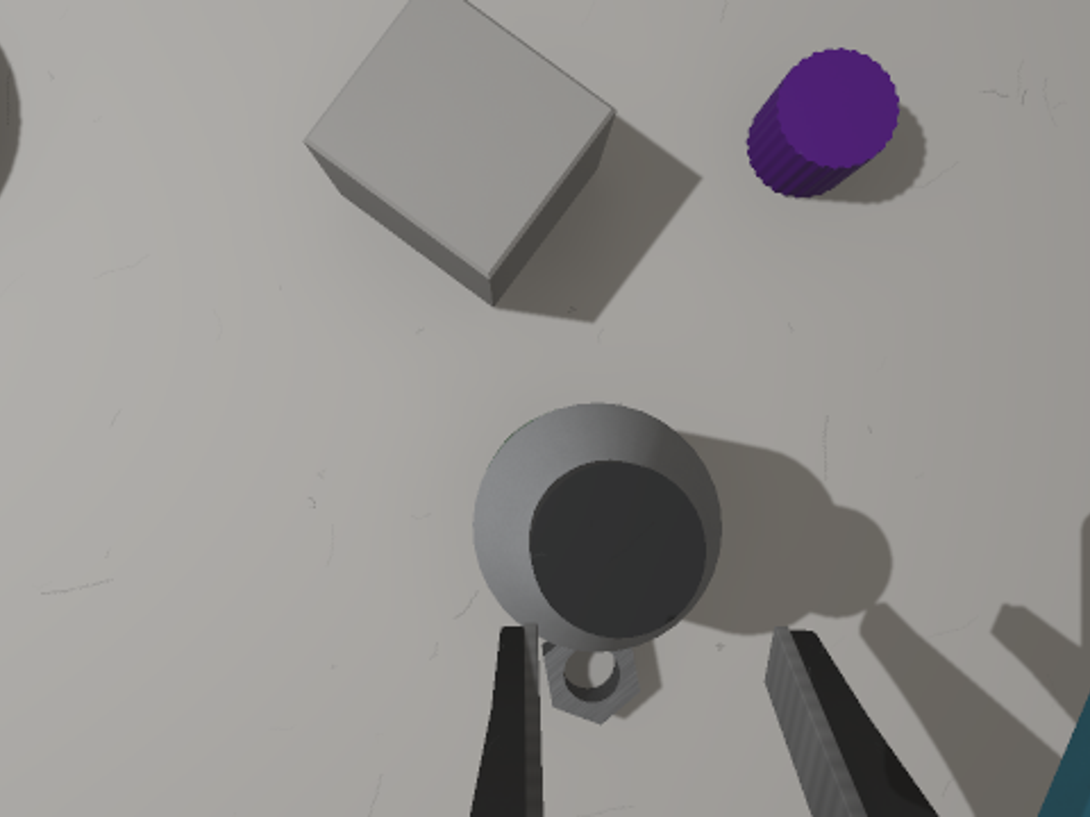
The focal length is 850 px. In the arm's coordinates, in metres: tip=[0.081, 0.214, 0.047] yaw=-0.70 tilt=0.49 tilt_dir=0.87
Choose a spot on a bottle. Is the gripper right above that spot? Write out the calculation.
Bottle: at (598, 527)
Where the gripper would land: (615, 594)
Error right in the image ≈ -0.003 m
Error up in the image ≈ 0.012 m
Image right, in the arm's axes = (cos(yaw), sin(yaw)) = (cos(-0.70), sin(-0.70)) = (0.765, -0.644)
Image up, in the arm's axes = (-sin(yaw), cos(yaw)) = (0.644, 0.765)
Move = error right · image right + error up · image up = -0.003 · (0.765, -0.644) + 0.012 · (0.644, 0.765) = (0.005, 0.011) m
Goal = tip + move = (0.081, 0.214) + (0.005, 0.011) = (0.086, 0.225) m
Distance to move = √(0.005² + 0.011²) = 0.012 m
Lined up (within 0.02 m)? 0.012 < 0.02, so yes
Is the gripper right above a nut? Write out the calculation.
Nut: at (591, 697)
Where the gripper would land: (615, 594)
Error right in the image ≈ 0.006 m, ignoring height (the point only appears left of the landing spot because of the viewpoint)
Error up in the image ≈ -0.051 m
Image right, in the arm's axes = (cos(yaw), sin(yaw)) = (cos(-0.70), sin(-0.70)) = (0.765, -0.644)
Image up, in the arm's axes = (-sin(yaw), cos(yaw)) = (0.644, 0.765)
Move = error right · image right + error up · image up = 0.006 · (0.765, -0.644) + (-0.051) · (0.644, 0.765) = (-0.028, -0.043) m
Goal = tip + move = (0.081, 0.214) + (-0.028, -0.043) = (0.053, 0.171) m
Distance to move = √((-0.028)² + (-0.043)²) = 0.051 m
Lined up (within 0.02 m)? 0.051 ≥ 0.02, so no
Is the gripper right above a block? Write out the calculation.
Block: at (462, 141)
Where the gripper would land: (615, 594)
Error right in the image ≈ -0.031 m
Error up in the image ≈ 0.101 m
Image right, in the arm's axes = (cos(yaw), sin(yaw)) = (cos(-0.70), sin(-0.70)) = (0.765, -0.644)
Image up, in the arm's axes = (-sin(yaw), cos(yaw)) = (0.644, 0.765)
Move = error right · image right + error up · image up = -0.031 · (0.765, -0.644) + 0.101 · (0.644, 0.765) = (0.041, 0.097) m
Goal = tip + move = (0.081, 0.214) + (0.041, 0.097) = (0.122, 0.311) m
Distance to move = √(0.041² + 0.097²) = 0.105 m
Lined up (within 0.02 m)? 0.105 ≥ 0.02, so no
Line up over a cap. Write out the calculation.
Cap: at (823, 123)
Where the gripper would land: (615, 594)
Error right in the image ≈ 0.066 m
Error up in the image ≈ 0.112 m
Image right, in the arm's axes = (cos(yaw), sin(yaw)) = (cos(-0.70), sin(-0.70)) = (0.765, -0.644)
Image up, in the arm's axes = (-sin(yaw), cos(yaw)) = (0.644, 0.765)
Move = error right · image right + error up · image up = 0.066 · (0.765, -0.644) + 0.112 · (0.644, 0.765) = (0.123, 0.043) m
Goal = tip + move = (0.081, 0.214) + (0.123, 0.043) = (0.204, 0.257) m
Distance to move = √(0.123² + 0.043²) = 0.130 m
Already lined up (within 0.02 m)? 0.130 ≥ 0.02, so no
